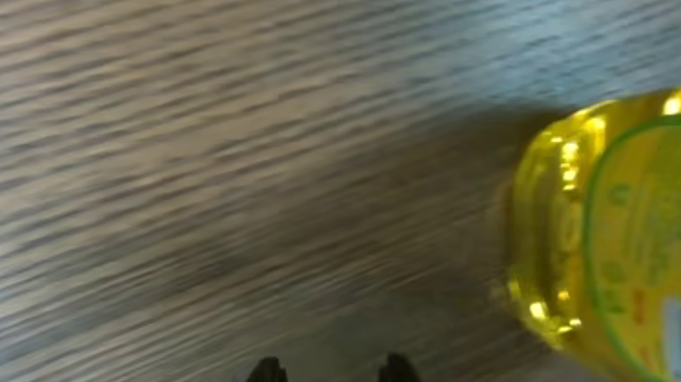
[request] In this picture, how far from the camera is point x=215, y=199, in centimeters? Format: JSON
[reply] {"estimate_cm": 11.7}
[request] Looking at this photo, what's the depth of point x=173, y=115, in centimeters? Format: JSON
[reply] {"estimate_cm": 11.2}
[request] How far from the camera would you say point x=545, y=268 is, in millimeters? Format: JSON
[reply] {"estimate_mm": 125}
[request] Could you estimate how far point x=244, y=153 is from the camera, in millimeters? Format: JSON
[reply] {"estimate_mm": 117}
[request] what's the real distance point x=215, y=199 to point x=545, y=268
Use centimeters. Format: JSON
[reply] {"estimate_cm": 7.0}
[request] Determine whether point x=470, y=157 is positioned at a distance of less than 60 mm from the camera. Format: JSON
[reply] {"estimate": false}
